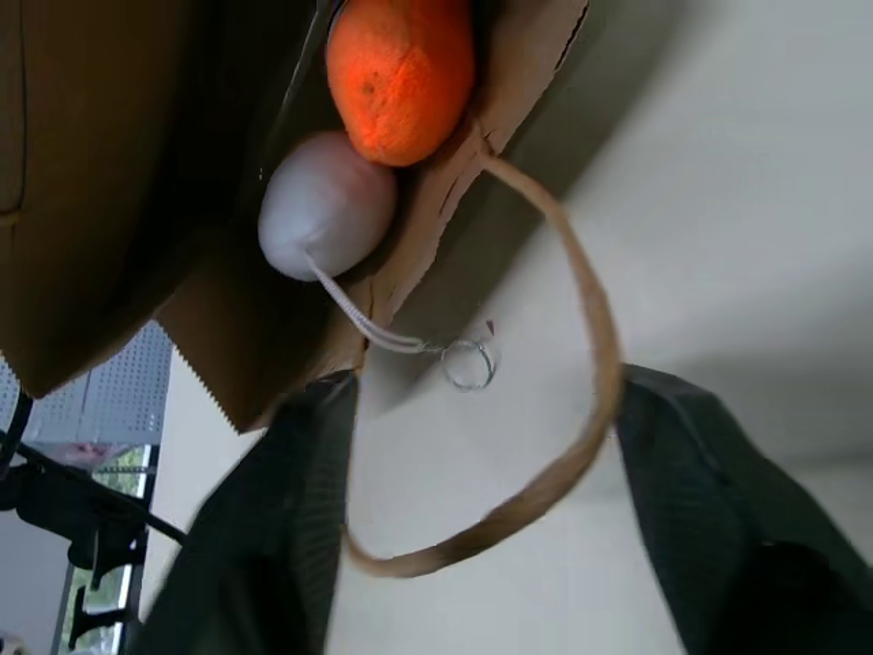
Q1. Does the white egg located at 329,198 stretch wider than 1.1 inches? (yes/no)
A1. Yes

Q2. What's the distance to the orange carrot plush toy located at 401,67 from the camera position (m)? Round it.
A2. 0.15 metres

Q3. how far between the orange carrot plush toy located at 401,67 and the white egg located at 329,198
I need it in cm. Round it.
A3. 5 centimetres

